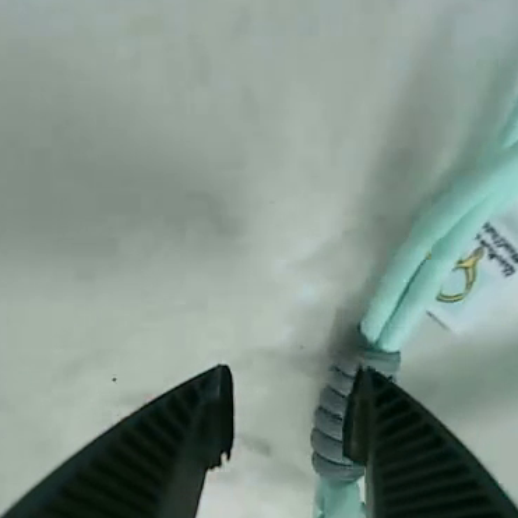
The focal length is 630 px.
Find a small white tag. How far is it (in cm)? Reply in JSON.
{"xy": [496, 257], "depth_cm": 17.0}
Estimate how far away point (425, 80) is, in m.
0.157
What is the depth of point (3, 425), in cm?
16.9
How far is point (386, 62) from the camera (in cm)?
15.6
